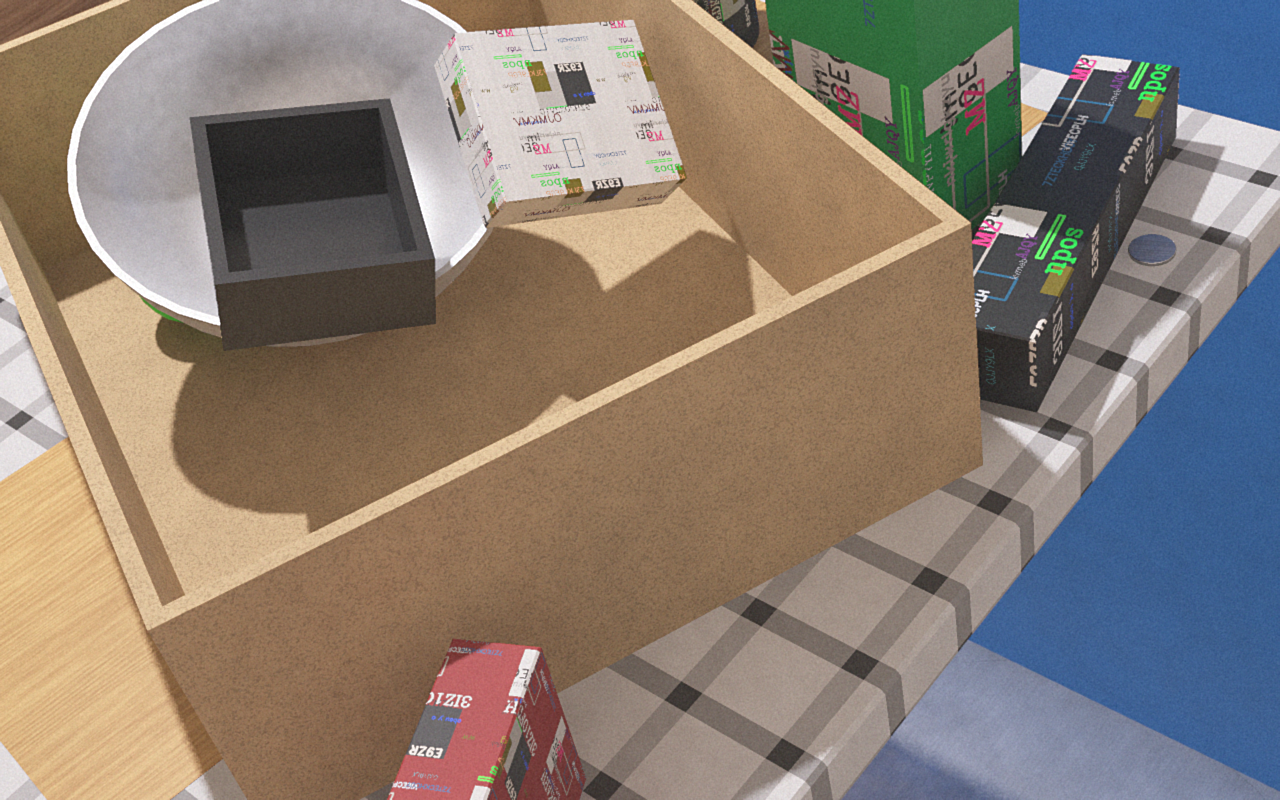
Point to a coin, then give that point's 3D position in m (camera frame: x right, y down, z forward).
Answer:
[1152,250], at (0.221, -0.064, 0.733)

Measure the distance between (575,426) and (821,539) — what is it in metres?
0.137

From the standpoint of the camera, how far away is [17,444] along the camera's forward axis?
0.774 meters

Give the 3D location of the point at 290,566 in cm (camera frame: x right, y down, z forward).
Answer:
(-10.8, 5.1, 52.3)

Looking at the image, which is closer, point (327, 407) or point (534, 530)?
point (534, 530)

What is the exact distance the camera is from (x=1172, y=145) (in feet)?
2.577

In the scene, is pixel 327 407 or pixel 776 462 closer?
pixel 776 462

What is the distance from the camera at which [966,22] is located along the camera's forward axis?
2.279ft

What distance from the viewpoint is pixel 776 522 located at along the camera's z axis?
62.3 centimetres

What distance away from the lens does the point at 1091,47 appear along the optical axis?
113.4cm

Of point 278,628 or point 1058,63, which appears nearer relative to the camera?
point 278,628

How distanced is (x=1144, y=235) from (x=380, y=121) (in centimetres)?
33.3

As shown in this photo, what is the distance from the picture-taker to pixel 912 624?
61.3cm

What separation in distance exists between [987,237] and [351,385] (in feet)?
0.933

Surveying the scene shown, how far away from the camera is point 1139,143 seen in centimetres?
72.8

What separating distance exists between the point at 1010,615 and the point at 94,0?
1.002 m

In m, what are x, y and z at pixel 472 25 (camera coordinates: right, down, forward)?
(-0.089, -0.199, 0.903)

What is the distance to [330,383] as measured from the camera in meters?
0.762
